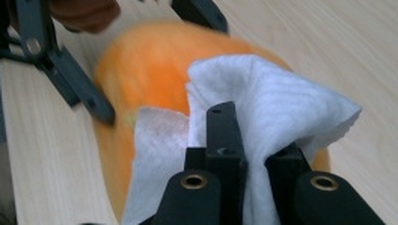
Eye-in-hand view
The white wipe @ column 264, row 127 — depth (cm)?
About 8.6 cm

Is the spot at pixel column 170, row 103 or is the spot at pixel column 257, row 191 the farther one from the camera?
The spot at pixel column 170, row 103

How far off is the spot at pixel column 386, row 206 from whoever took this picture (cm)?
About 20.4 cm

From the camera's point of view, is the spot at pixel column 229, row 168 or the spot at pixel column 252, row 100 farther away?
The spot at pixel column 252, row 100

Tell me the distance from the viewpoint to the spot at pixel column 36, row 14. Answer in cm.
About 14.6 cm

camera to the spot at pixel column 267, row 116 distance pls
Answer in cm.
About 8.8 cm

